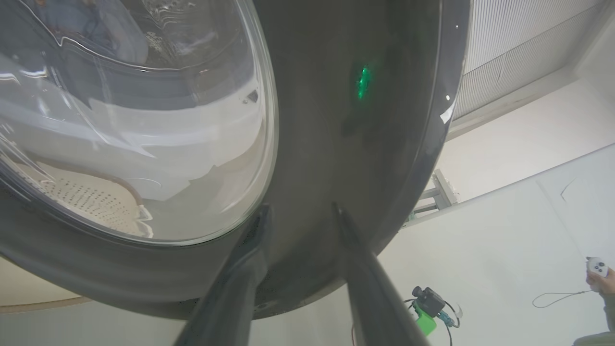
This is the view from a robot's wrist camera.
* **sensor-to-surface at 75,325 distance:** 39.5cm.
